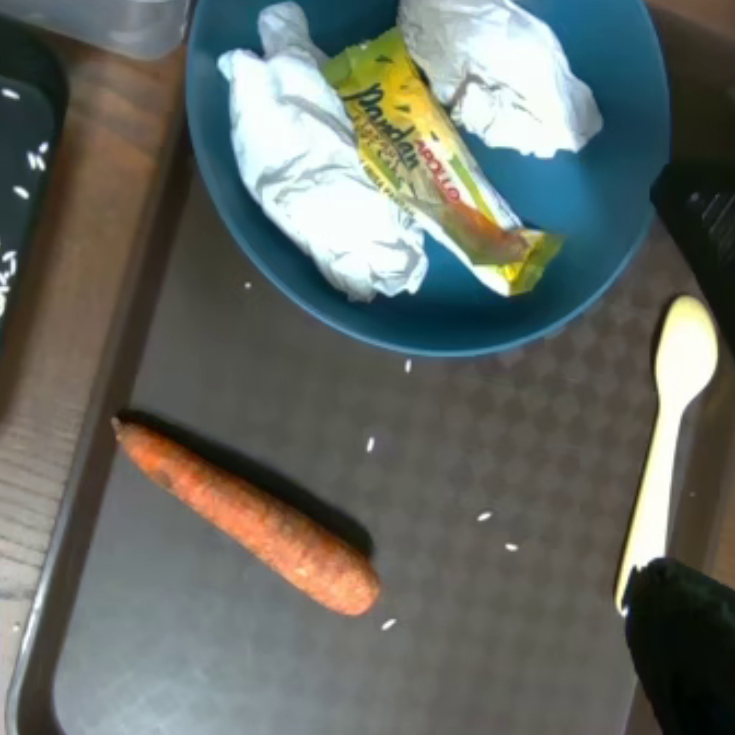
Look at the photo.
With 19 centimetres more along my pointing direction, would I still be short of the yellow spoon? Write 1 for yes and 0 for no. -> 1
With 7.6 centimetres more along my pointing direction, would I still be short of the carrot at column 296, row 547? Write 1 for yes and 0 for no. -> 1
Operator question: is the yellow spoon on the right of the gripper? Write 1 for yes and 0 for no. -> 1
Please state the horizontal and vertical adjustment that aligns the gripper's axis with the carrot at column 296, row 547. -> 0.3 centimetres to the left / 12.8 centimetres down
